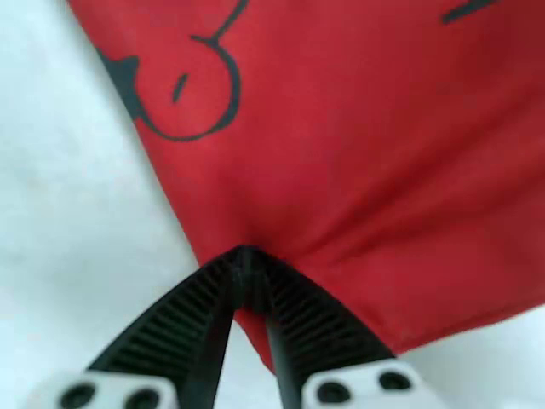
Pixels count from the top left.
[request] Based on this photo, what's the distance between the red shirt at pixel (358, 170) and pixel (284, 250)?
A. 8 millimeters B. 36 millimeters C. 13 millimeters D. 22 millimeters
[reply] B.
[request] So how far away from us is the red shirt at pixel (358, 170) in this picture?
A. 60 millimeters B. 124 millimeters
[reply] B.
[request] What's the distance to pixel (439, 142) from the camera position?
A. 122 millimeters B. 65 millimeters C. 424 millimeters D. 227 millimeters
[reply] A.
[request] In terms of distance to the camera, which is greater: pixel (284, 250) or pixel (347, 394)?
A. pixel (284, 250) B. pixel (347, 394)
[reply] A.
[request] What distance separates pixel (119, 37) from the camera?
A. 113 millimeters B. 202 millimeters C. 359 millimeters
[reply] A.
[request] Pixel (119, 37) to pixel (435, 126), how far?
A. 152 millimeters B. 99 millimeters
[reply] B.
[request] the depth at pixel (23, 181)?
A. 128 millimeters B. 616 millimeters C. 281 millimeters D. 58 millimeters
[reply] A.
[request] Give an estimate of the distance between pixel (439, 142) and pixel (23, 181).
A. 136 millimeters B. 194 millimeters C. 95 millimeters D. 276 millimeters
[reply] A.
